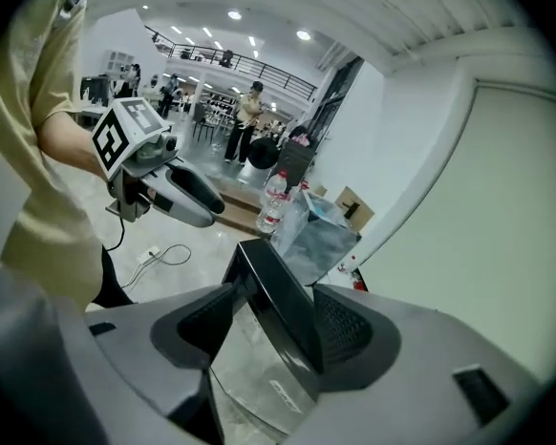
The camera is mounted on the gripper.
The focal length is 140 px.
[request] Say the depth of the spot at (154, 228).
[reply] 1.15 meters.
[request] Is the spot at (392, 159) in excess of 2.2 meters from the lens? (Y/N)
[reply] N.
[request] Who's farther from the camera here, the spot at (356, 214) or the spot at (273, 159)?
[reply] The spot at (273, 159).
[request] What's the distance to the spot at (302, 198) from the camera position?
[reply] 1.28 meters.
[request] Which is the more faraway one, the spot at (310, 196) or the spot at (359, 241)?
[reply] The spot at (310, 196).
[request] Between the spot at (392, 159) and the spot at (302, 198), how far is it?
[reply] 0.91 meters.
